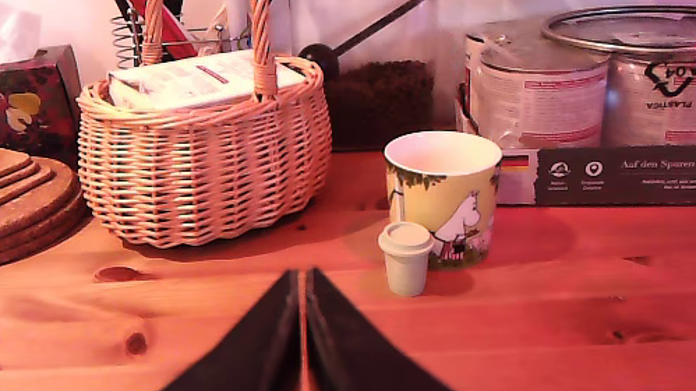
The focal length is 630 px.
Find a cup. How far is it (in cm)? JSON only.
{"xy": [442, 178], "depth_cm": 40.7}
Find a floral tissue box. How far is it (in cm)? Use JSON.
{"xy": [14, 105], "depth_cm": 64.7}
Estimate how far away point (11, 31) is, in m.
0.675
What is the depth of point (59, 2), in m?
0.736
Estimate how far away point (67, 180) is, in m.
0.566
